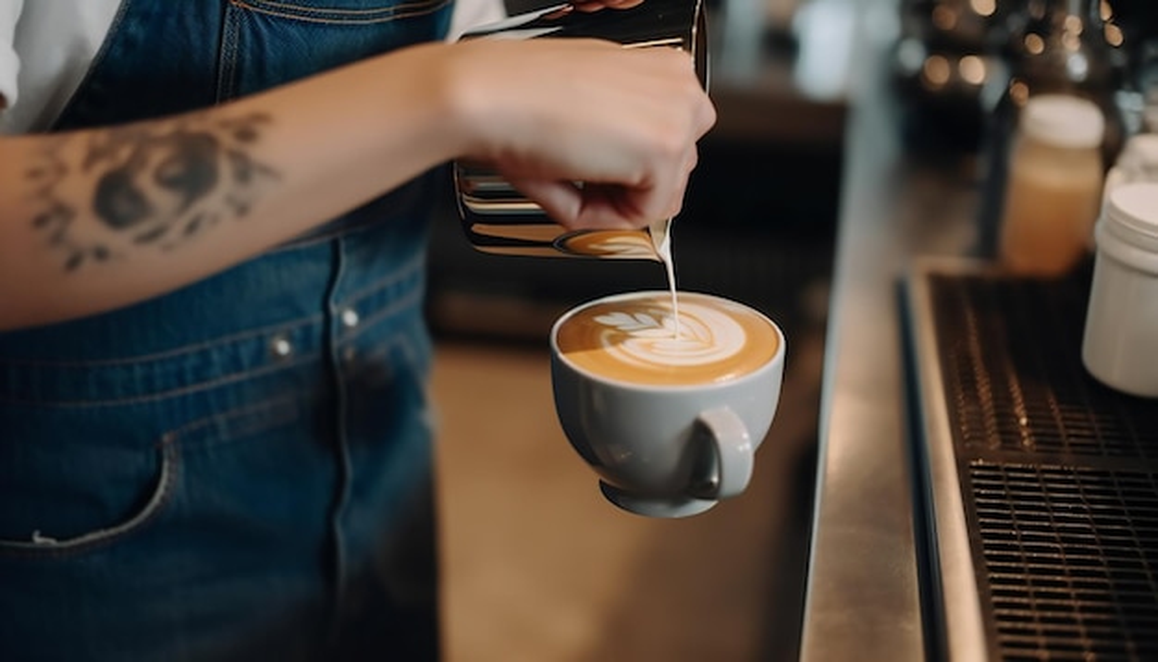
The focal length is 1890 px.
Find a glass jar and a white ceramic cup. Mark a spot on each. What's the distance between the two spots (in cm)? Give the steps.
Glass jar: at (1053, 185), depth ~ 125.1 cm
White ceramic cup: at (666, 396), depth ~ 86.8 cm
Offset across the image ~ 30.1 cm
Depth offset = 125.1 - 86.8 = 38.3 cm
Total distance = sqrt(offset across the image**2 + depth offset**2) = sqrt(30.1**2 + 38.3**2) = 48.7 cm
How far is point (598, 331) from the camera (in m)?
0.946
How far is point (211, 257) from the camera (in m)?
0.856
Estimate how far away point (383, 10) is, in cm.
105.3
